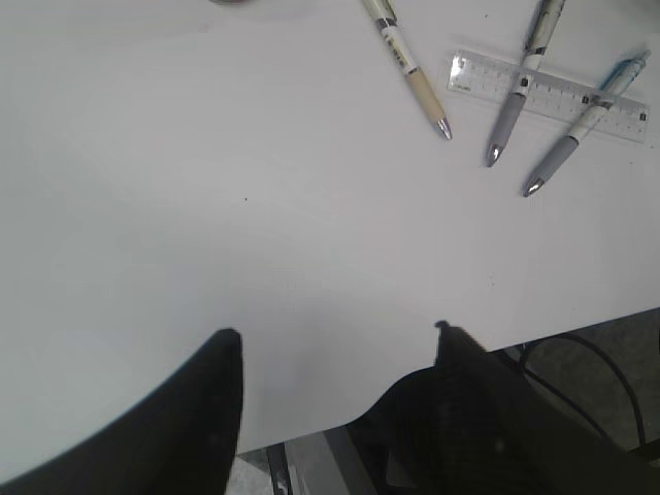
For the fingers to line up with the pen seen at 418,77, the hand should shift 56 millimeters to the right.
For the jaws to reach the ruler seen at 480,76, they need to travel 103 millimeters to the right, 45 millimeters up and 284 millimeters forward.
The remaining forward travel before the fingers are even with the pen seen at 418,77 is 266 millimeters.
According to the wrist camera, the pen seen at 418,77 sits relative to the claw's center line at 45 millimeters up.
